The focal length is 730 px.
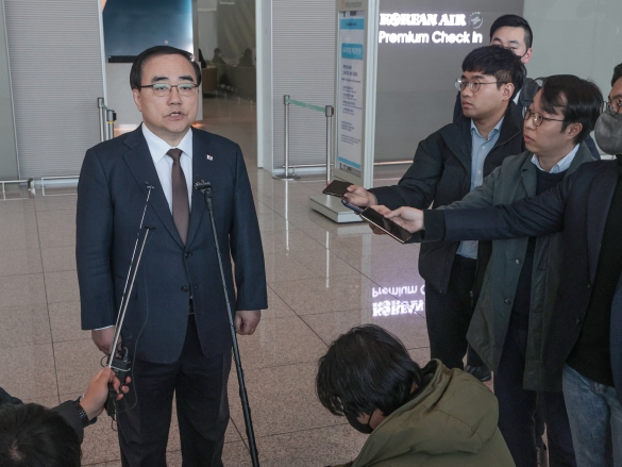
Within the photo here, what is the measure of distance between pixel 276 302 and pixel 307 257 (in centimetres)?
111

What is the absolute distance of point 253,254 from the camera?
2.77m

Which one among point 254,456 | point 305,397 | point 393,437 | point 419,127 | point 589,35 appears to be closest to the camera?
point 393,437

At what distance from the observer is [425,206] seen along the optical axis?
3225 millimetres

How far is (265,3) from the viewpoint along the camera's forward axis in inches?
379

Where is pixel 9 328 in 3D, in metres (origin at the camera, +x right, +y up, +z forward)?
(-1.91, -0.60, 4.63)

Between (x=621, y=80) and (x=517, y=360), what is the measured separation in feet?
3.59

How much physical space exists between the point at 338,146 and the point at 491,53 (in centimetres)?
492

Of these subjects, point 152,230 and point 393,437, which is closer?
point 393,437

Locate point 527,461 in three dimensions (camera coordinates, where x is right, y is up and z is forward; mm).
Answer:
(844, -886, 2852)

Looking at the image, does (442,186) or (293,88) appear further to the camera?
(293,88)

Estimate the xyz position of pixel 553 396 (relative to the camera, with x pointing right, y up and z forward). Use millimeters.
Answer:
(847, -568, 2559)

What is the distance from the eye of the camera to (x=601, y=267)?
2123 millimetres

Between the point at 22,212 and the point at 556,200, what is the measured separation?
6.57 metres

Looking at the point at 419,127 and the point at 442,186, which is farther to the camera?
the point at 419,127

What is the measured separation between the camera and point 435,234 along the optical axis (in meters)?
2.61

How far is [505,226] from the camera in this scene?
8.31 ft

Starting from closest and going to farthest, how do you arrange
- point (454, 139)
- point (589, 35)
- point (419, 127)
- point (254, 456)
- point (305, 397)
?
point (254, 456), point (454, 139), point (305, 397), point (589, 35), point (419, 127)

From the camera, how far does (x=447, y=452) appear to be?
5.26 ft

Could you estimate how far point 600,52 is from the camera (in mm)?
8508

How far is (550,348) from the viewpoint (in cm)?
228

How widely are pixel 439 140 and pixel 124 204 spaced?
4.59 feet

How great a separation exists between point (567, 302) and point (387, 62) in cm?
781
